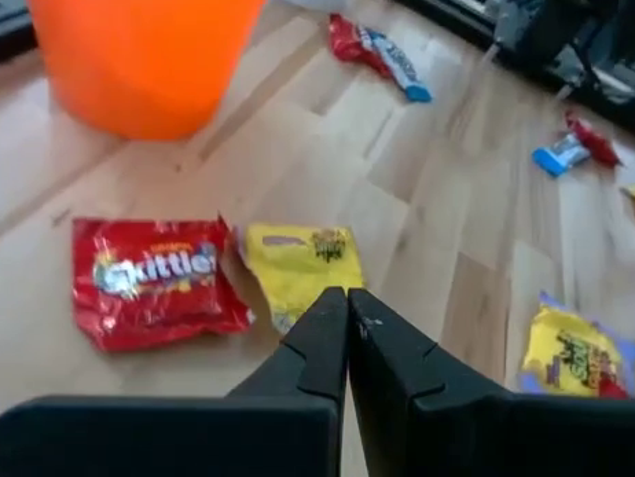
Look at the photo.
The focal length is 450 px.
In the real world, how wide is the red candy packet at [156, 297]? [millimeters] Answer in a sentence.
The red candy packet at [156, 297] has a width of 70 millimeters.
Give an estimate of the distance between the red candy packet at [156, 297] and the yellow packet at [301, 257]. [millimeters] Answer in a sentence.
As the crow flies, the red candy packet at [156, 297] to the yellow packet at [301, 257] is 82 millimeters.
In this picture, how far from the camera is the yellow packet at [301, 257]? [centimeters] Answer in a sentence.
Measured from the camera, the yellow packet at [301, 257] is 24.9 centimeters away.
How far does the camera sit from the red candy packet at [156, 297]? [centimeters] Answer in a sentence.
The distance from the camera to the red candy packet at [156, 297] is 20.4 centimeters.
